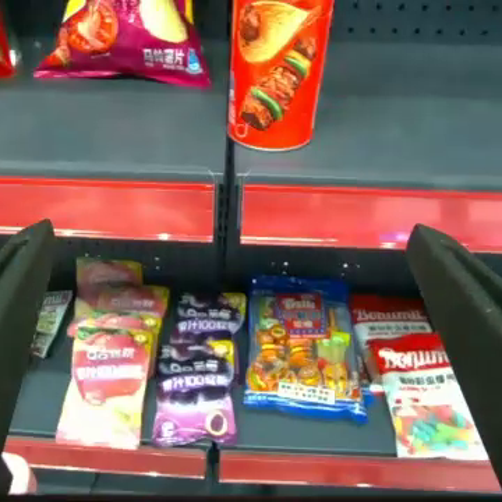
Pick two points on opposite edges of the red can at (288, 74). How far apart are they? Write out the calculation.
True span ≈ 6.2 cm
Endpoints: (230, 72), (320, 76)
Apparent span = √((320 − 230)² + (76 − 72)²) = 90 px
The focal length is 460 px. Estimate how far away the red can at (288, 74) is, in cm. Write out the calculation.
Depth = focal length × true span ÷ apparent span = 460 × 6.2 ÷ 90 = 31.7 cm
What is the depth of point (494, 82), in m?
0.44
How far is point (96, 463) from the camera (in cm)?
59.5
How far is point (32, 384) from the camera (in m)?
0.64
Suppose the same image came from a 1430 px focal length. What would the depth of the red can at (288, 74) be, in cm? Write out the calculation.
Depth = focal length × true span ÷ apparent span = 1430 × 6.2 ÷ 90 = 98.5 cm
